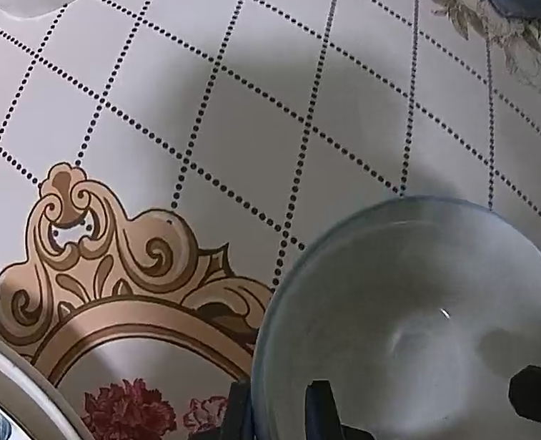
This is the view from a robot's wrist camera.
Tell me how far it is between the spot at (165, 227) and the spot at (349, 261). Measure in centimetres.

11 cm

Which is nearer to us in this shot, the spot at (438, 157) or the spot at (418, 212)?

The spot at (418, 212)

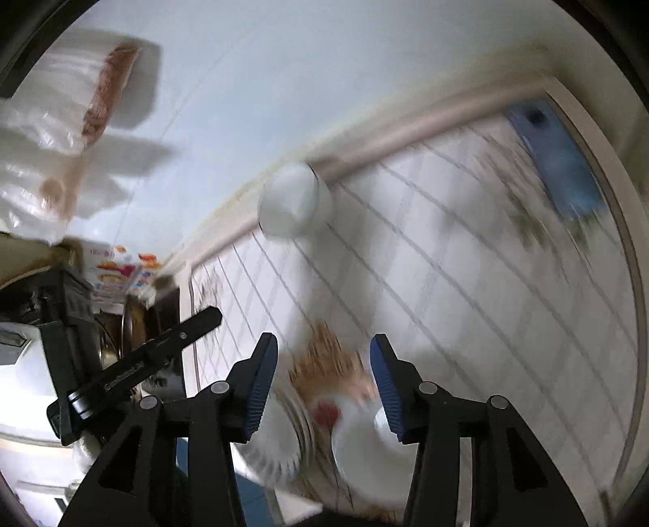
Tell me how far it is between the spot at (355, 437) and the spot at (364, 392). Measure in centimetres.

7 cm

Which is nearer to us in this shot, the spot at (214, 322) or the spot at (407, 154)?

The spot at (214, 322)

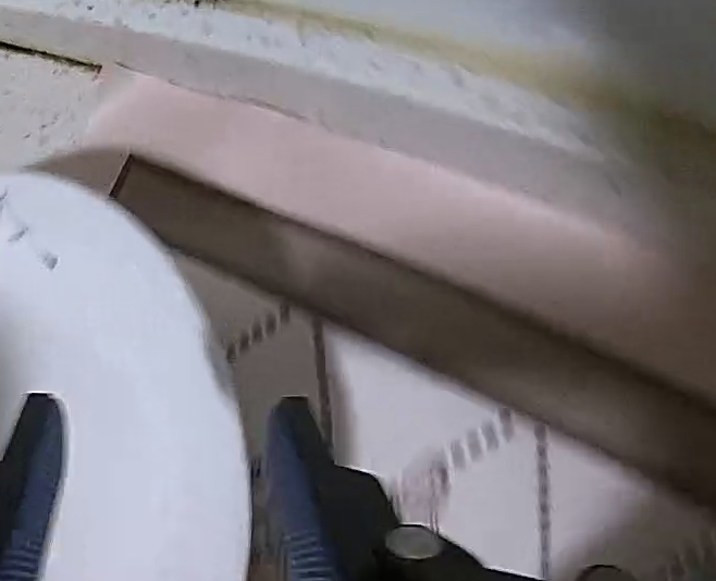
Tell me how far it is between the spot at (251, 147) and the spot at (608, 314). Measure in centimetres.

11 cm

Which is nearer to us in this shot, the spot at (442, 49) or the spot at (608, 314)?

The spot at (442, 49)

